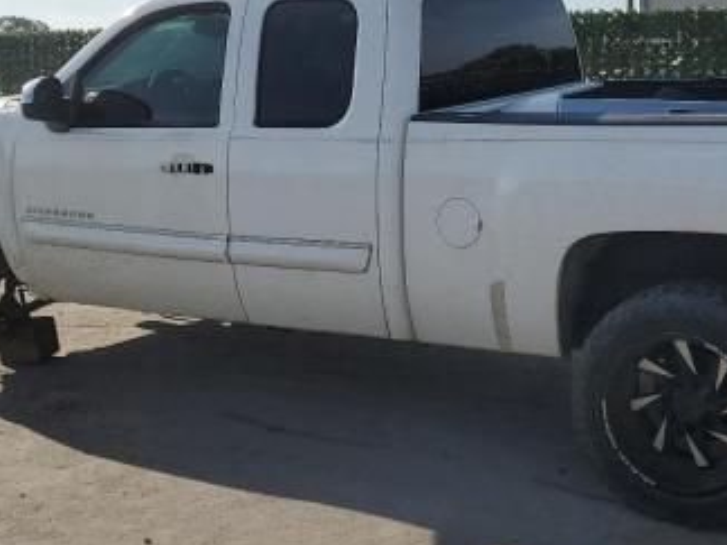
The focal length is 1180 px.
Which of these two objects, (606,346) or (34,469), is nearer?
(606,346)

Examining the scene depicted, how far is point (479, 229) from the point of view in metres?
4.43

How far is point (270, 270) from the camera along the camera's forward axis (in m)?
5.11

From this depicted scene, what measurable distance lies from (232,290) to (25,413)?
1.33 m

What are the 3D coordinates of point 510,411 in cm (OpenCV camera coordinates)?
(69, 65, 556)

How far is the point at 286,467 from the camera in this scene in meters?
4.98

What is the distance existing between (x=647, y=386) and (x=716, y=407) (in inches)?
10.0

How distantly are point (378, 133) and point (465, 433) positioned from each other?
1.43 m

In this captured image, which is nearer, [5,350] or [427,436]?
[427,436]

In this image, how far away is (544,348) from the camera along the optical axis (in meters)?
4.46

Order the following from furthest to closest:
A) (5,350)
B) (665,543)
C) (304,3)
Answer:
(5,350), (304,3), (665,543)

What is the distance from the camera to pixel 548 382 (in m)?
6.01

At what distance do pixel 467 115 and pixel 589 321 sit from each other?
941 millimetres

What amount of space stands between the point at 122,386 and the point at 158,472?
1.30 m

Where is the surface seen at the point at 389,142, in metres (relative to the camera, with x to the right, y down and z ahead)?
(0.10, -0.52, 4.69)

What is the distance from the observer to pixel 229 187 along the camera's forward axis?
5162 mm

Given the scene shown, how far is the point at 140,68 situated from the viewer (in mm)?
5648

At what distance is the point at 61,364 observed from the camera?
670 centimetres

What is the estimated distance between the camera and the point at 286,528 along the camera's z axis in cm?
437

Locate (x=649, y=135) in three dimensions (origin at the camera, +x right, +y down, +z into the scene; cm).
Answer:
(99, -47, 400)

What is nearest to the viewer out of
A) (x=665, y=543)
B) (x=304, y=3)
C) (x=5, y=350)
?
(x=665, y=543)

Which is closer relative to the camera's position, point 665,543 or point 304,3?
point 665,543

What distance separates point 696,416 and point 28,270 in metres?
3.48
